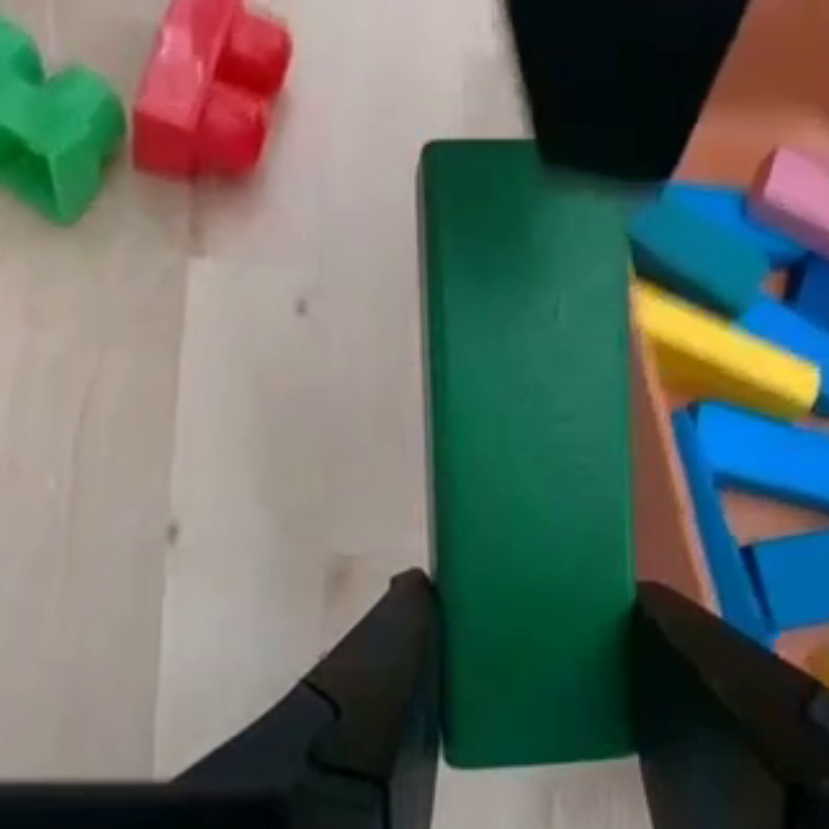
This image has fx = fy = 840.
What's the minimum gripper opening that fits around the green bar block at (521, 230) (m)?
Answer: 0.023 m.
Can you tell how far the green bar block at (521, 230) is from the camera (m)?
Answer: 0.097 m.
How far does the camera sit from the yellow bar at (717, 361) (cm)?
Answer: 27.2 cm.
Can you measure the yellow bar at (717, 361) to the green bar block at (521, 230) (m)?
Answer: 0.192 m.
